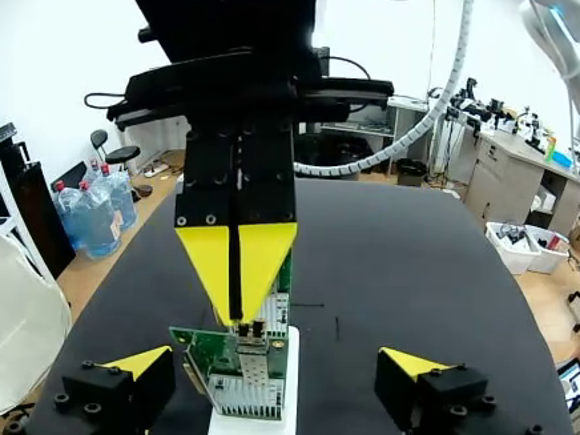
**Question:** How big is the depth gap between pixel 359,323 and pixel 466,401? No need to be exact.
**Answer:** about 26 centimetres

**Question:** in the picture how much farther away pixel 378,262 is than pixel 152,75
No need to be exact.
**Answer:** about 30 centimetres

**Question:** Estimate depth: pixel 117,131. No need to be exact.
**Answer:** about 231 centimetres

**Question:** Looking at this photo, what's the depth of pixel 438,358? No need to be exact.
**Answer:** about 27 centimetres

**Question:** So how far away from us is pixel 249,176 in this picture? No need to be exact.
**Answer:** about 11 centimetres

